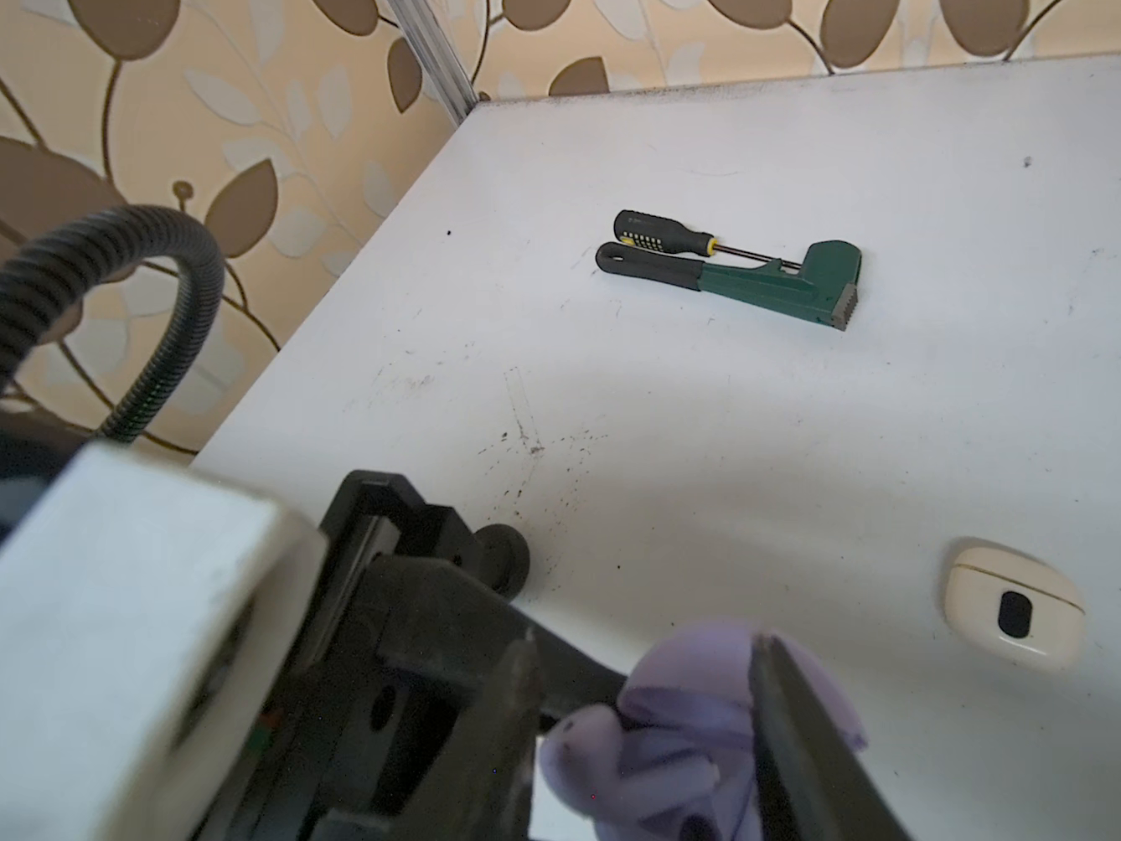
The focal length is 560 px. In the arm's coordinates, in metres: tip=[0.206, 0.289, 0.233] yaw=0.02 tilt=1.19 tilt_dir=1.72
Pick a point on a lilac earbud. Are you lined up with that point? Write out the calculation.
Lilac earbud: pixel (570, 757)
Going straight down, the gripper lands at: (677, 706)
Error right in the image ≈ -0.022 m
Error up in the image ≈ -0.007 m
Image right, in the arm's axes = (cos(yaw), sin(yaw)) = (cos(0.02), sin(0.02)) = (1.000, 0.020)
Image up, in the arm's axes = (-sin(yaw), cos(yaw)) = (-0.020, 1.000)
Move = error right * image right + error up * image up = -0.022 * (1.000, 0.020) + (-0.007) * (-0.020, 1.000) = (-0.022, -0.007) m
Target = tip + move = (0.206, 0.289) + (-0.022, -0.007) = (0.184, 0.282) m
Distance to move = sqrt((-0.022)^2 + (-0.007)^2) = 0.023 m
Lined up (within 0.02 m)? 0.023 >= 0.02, so no
